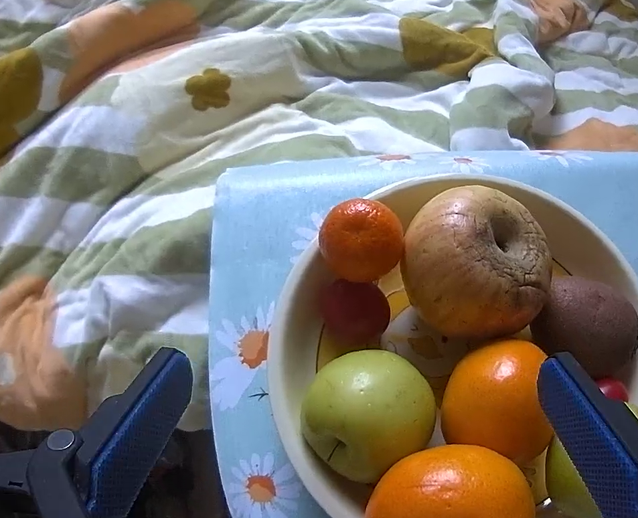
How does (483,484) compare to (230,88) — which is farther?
(230,88)

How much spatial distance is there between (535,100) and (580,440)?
504 mm

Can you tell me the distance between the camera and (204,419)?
37.8 centimetres

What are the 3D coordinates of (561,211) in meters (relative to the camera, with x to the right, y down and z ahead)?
(0.135, -0.025, 0.202)

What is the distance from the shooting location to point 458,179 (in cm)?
21.3

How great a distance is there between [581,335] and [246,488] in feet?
0.580

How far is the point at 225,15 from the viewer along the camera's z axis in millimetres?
630

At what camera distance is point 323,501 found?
144 mm

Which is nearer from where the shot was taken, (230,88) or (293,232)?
(293,232)

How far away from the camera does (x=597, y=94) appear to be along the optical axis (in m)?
0.566

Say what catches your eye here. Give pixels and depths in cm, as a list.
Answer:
- mandarin (361, 239): 17.3 cm
- green apple (368, 415): 14.0 cm
- cream bowl (284, 341): 17.8 cm
- wrinkled apple (474, 261): 15.2 cm
- kiwi (594, 324): 16.3 cm

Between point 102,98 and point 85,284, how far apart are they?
0.265 metres

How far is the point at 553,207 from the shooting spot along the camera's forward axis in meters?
0.204

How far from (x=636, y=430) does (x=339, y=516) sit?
0.383 ft

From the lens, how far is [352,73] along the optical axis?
0.573 metres

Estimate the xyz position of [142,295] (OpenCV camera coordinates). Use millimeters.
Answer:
(-180, 38, 394)

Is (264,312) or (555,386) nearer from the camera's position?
(555,386)

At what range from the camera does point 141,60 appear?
1.785 feet
